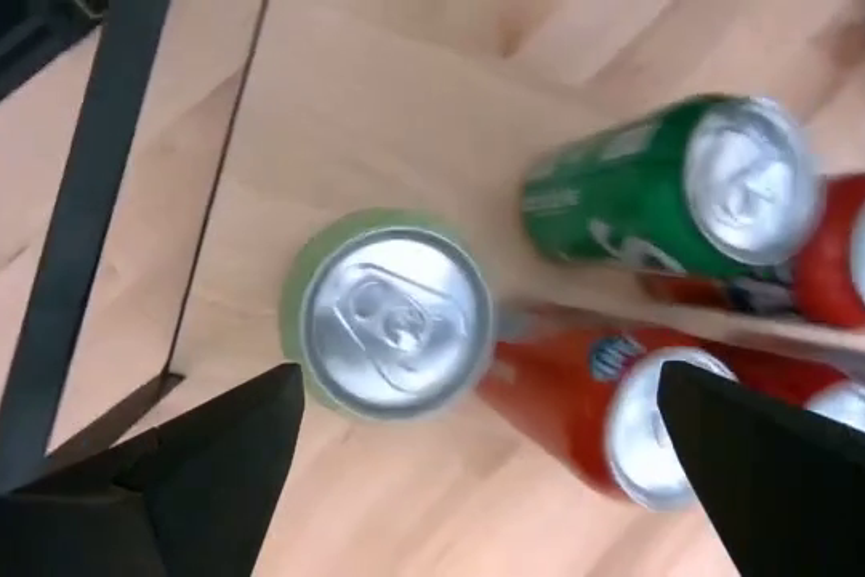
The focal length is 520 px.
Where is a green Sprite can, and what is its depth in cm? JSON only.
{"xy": [678, 194], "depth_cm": 16.7}
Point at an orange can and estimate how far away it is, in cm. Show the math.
Position in the image: (572, 379)
Opposite edges: (575, 474), (623, 326)
Apparent span = √((623 - 575)² + (474 - 326)²) = 156 px
Real span ≈ 5.6 cm
Depth = focal length × real span / apparent span = 520 × 5.6 / 156 = 18.7 cm
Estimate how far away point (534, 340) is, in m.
0.226
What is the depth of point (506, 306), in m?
0.287
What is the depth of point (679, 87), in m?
0.353
